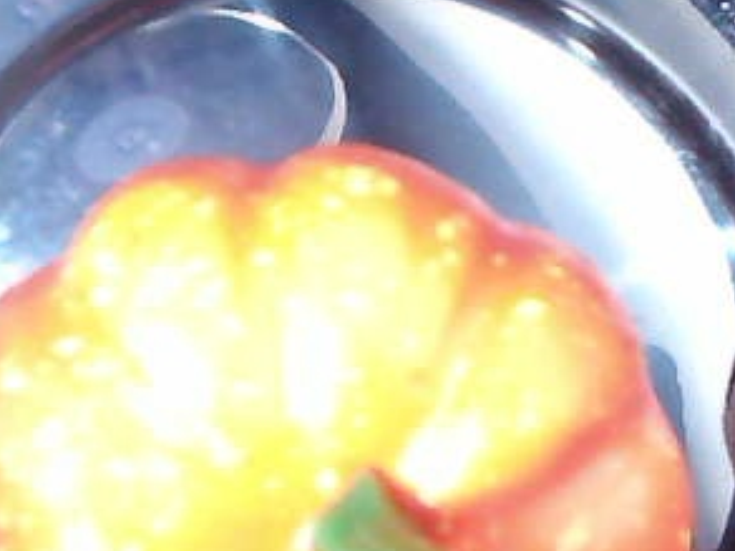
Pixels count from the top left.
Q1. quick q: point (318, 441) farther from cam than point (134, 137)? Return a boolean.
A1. False

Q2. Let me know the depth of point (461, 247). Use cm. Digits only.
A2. 10.1

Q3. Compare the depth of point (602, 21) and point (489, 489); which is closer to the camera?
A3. point (489, 489)

